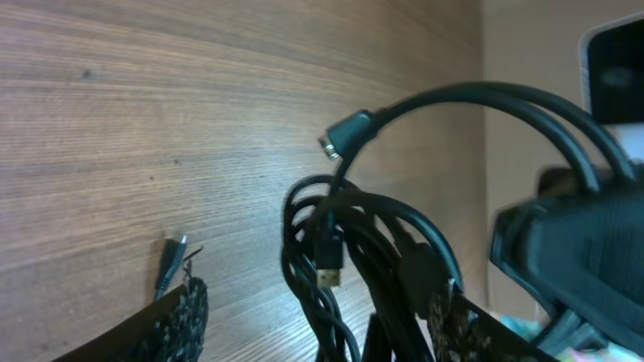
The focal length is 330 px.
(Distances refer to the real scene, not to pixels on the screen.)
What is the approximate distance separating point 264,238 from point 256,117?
0.392 feet

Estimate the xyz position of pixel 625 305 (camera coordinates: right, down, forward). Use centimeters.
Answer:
(8.7, 3.5, 9.3)

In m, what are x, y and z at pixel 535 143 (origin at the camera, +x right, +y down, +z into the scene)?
(0.495, -0.090, 0.752)

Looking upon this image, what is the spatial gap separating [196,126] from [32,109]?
10.4 centimetres

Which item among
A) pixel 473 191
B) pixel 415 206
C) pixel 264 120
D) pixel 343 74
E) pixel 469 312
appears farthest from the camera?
pixel 473 191

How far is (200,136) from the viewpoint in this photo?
275 millimetres

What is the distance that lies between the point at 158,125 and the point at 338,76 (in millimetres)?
227

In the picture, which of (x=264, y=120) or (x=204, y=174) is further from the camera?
(x=264, y=120)

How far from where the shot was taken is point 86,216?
217 millimetres

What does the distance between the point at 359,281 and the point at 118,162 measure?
323 millimetres

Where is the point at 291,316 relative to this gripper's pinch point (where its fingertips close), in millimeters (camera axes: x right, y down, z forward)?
(-33, 112, 259)

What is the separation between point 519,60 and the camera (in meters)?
0.746

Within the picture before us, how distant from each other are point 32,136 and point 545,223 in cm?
26.4

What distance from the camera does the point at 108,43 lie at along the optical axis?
0.224 m

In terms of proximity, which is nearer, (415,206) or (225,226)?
(225,226)

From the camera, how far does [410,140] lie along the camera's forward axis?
1.751 feet

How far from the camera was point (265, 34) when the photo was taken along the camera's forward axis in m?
0.321

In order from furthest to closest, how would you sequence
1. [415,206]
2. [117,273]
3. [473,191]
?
1. [473,191]
2. [415,206]
3. [117,273]

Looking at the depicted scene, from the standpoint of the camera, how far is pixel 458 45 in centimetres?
67.3

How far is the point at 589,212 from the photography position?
0.284ft

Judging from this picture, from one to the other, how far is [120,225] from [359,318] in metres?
0.326

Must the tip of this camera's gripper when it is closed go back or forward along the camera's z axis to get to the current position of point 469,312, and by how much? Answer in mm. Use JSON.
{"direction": "back", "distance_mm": 22}

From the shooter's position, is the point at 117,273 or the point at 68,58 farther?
the point at 117,273

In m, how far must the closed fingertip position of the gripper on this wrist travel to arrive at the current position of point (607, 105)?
0.145

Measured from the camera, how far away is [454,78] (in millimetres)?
659

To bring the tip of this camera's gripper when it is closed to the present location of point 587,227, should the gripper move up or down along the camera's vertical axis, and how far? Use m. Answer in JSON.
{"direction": "up", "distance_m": 0.021}

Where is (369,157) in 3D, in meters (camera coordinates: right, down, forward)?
(0.065, -0.034, 0.452)
